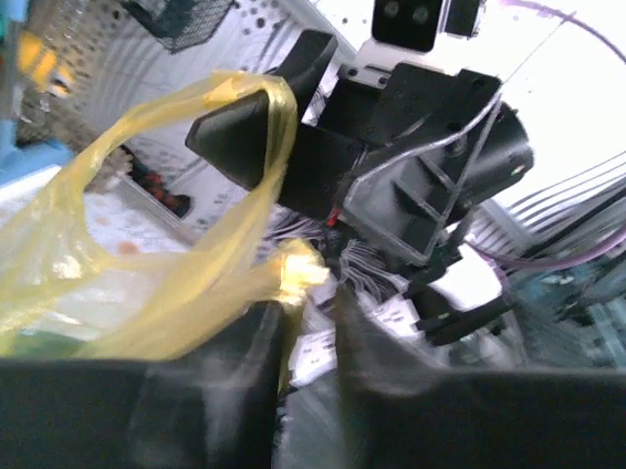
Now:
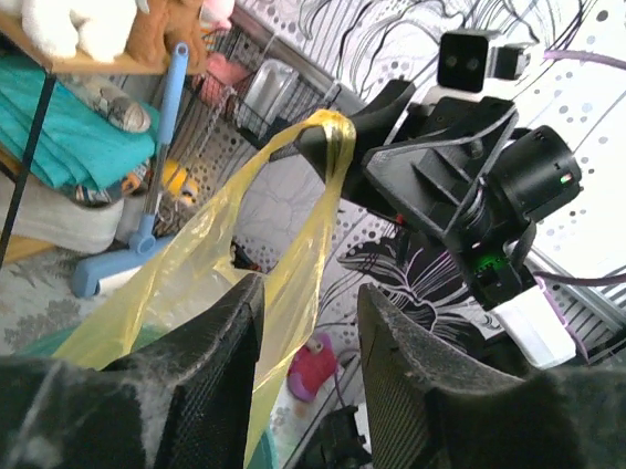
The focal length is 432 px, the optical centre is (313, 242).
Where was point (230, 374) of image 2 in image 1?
on the gripper
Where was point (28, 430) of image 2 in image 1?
on the gripper
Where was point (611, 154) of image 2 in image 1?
[553, 74]
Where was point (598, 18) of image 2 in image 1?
out of view
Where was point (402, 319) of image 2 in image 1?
on the gripper
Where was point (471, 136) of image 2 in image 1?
moved
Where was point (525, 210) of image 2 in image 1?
moved
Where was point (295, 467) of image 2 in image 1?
hidden
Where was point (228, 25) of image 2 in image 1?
out of view
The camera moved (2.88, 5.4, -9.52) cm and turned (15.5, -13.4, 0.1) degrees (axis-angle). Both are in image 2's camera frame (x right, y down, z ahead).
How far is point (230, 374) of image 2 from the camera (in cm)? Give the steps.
Match in image 1: it moves with the camera, so can't triangulate
Depth ≈ 9.2 cm
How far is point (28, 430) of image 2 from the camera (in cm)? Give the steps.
Match in image 1: it moves with the camera, so can't triangulate
Depth ≈ 3.3 cm
